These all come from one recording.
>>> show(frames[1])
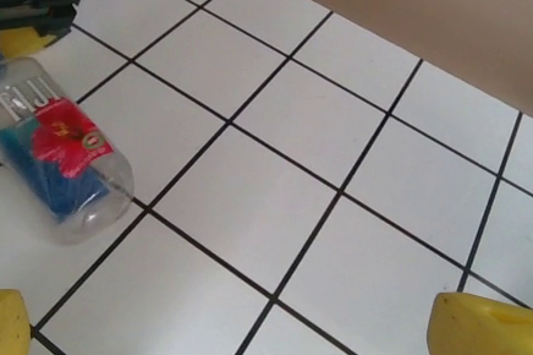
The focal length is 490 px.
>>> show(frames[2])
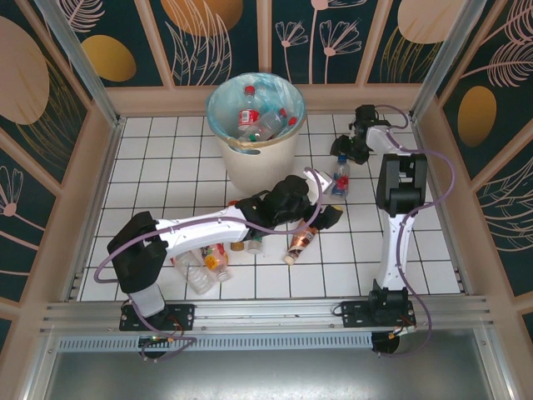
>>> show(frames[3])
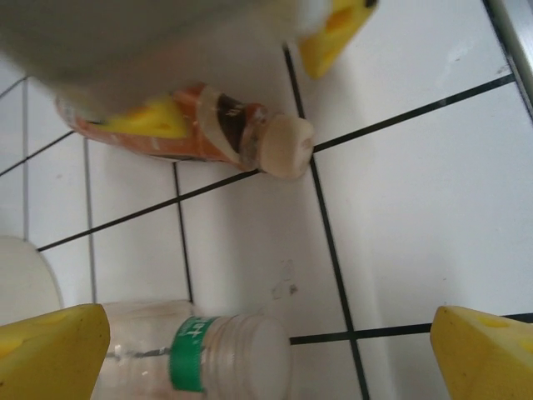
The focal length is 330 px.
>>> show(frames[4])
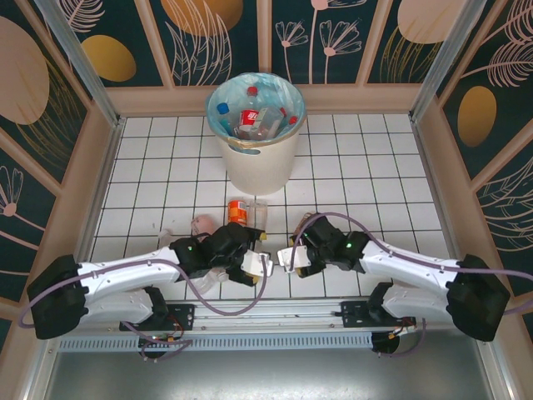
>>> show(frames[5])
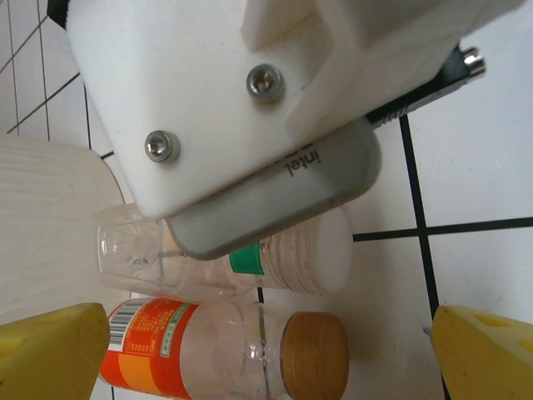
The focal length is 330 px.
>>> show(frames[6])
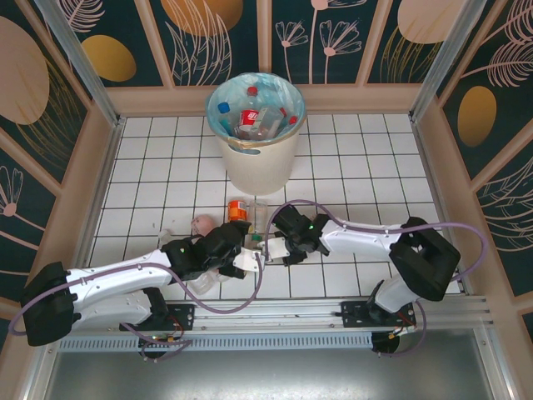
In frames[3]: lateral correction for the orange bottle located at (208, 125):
Left.
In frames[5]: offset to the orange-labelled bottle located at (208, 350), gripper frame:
Left by 3.1 cm, down by 7.3 cm, forward by 4.9 cm.
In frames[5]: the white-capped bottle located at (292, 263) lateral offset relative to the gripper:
Right by 1.0 cm.
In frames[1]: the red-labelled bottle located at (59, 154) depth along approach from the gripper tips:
18.2 cm.
